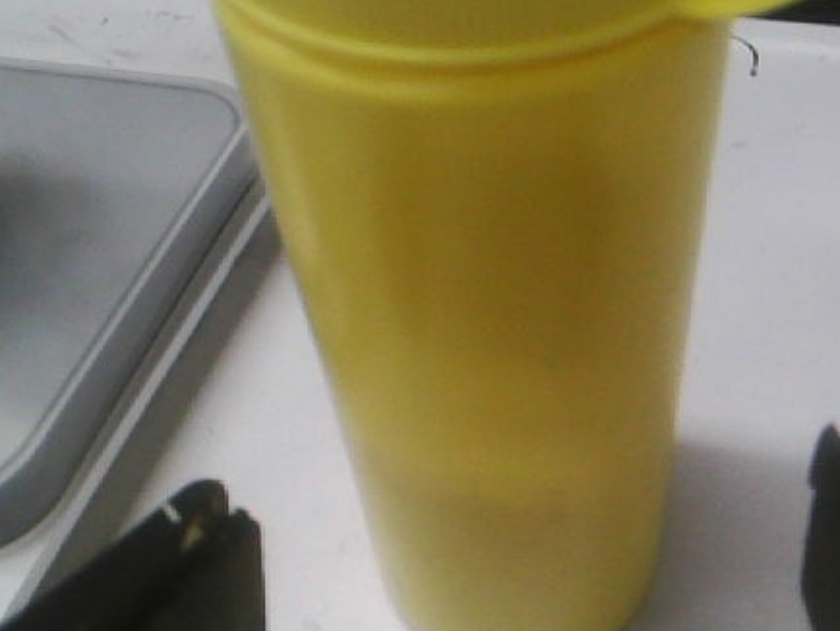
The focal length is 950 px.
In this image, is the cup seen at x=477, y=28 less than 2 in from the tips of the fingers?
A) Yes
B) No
B
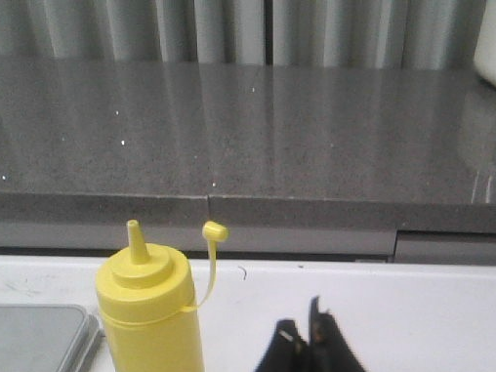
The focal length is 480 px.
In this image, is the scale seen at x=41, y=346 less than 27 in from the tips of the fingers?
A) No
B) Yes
B
